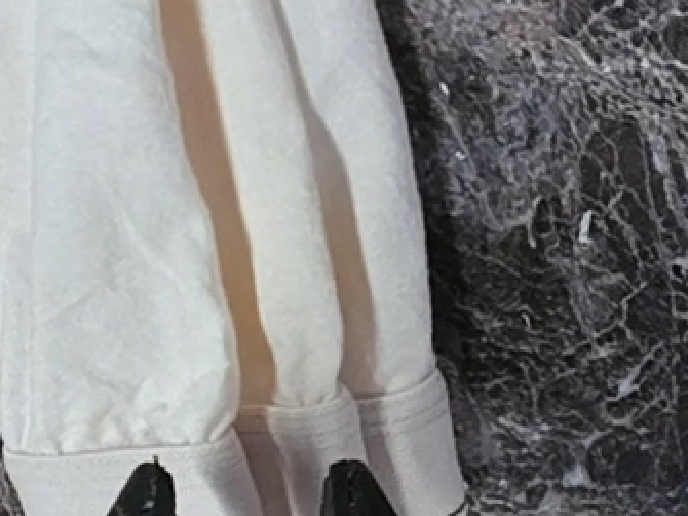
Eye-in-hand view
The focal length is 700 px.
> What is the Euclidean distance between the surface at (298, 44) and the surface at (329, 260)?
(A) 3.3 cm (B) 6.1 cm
A
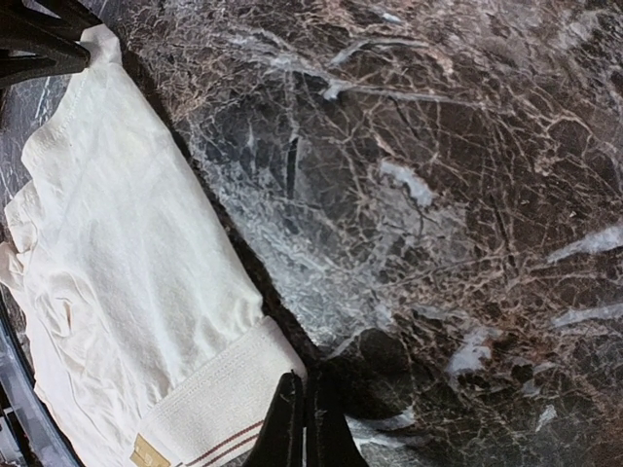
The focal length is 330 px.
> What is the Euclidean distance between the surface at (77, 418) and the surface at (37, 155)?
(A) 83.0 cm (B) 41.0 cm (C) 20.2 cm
C
